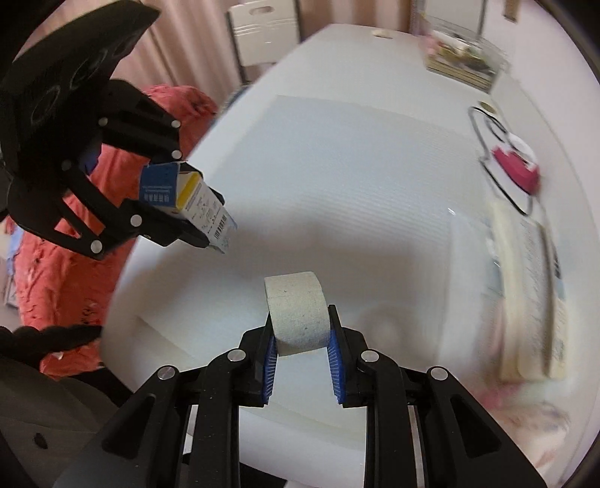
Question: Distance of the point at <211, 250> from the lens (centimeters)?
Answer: 24.9 centimeters.

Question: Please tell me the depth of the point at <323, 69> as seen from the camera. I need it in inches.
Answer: 16.2 inches.

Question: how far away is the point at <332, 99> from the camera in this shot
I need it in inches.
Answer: 13.5 inches.

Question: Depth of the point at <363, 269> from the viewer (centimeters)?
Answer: 21.6 centimeters.

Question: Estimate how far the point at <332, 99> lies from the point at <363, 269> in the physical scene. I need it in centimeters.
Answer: 31.9 centimeters.

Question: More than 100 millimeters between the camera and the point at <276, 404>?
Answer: Yep.

